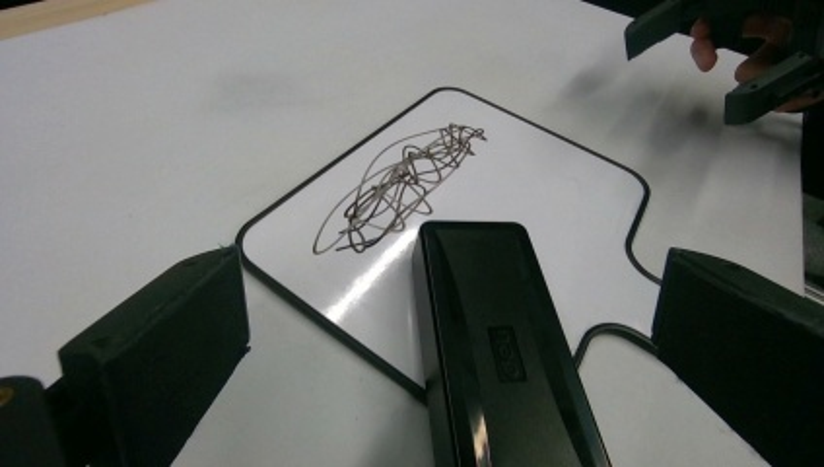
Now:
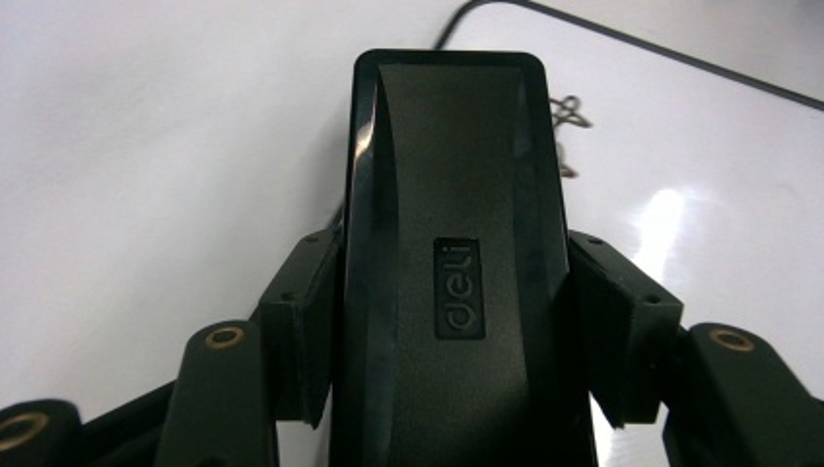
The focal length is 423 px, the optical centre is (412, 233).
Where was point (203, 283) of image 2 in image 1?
[282, 158]
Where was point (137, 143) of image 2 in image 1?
[263, 105]
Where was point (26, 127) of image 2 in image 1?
[211, 89]
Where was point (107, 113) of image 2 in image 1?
[252, 92]
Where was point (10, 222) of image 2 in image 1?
[194, 119]
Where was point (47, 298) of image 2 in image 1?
[204, 148]
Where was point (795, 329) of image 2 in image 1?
[565, 229]
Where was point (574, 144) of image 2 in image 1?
[477, 146]
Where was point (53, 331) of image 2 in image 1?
[204, 160]
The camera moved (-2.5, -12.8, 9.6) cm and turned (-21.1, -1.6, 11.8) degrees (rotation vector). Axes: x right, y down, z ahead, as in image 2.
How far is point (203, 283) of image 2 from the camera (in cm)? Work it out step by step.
Match in image 1: (282, 158)
Lens distortion: small
Without the rotation = (282, 158) rotated by (21.1, 1.6, -11.8) degrees = (247, 13)
Shift in y = 13 − 283 = -270 px
Pixels from centre = 13 − 233 = -220 px
Depth = (focal length × move down − pixels from centre × move ahead) ÷ shift = (423 × (-12.8) − (-220) × 9.6) ÷ (-270) = (-5414.4 − (-2112)) ÷ (-270) = -3302.4 ÷ (-270) = 12.2 cm
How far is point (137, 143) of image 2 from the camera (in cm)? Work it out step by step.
Match in image 1: (263, 105)
Lens distortion: small
Without the rotation = (263, 105) rotated by (21.1, 1.6, -11.8) degrees = (204, -50)
Shift in y = -50 − 143 = -193 px
Pixels from centre = -50 − 233 = -283 px
Depth = (focal length × move down − pixels from centre × move ahead) ÷ shift = (423 × (-12.8) − (-283) × 9.6) ÷ (-193) = (-5414.4 − (-2716.8)) ÷ (-193) = -2697.6 ÷ (-193) = 14.0 cm
